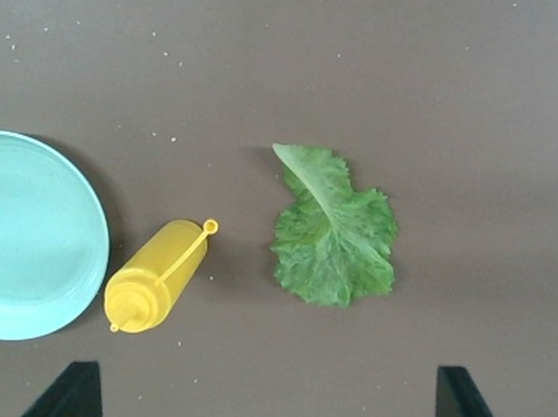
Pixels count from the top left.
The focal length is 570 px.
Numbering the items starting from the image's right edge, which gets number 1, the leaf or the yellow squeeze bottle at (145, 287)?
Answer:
the leaf
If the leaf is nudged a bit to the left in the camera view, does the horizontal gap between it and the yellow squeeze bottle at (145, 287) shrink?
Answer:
yes
